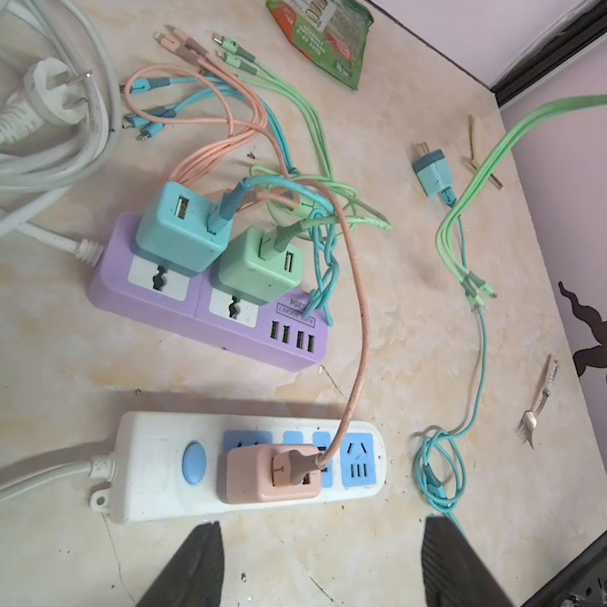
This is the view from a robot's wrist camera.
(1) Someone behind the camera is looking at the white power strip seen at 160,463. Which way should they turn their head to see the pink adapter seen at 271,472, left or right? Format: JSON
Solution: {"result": "right"}
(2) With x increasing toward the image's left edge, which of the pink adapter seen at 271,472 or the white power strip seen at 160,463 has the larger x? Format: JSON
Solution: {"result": "the white power strip"}
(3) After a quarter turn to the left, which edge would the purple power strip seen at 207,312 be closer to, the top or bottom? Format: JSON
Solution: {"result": "bottom"}
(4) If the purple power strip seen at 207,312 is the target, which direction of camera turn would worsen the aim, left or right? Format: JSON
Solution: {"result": "right"}
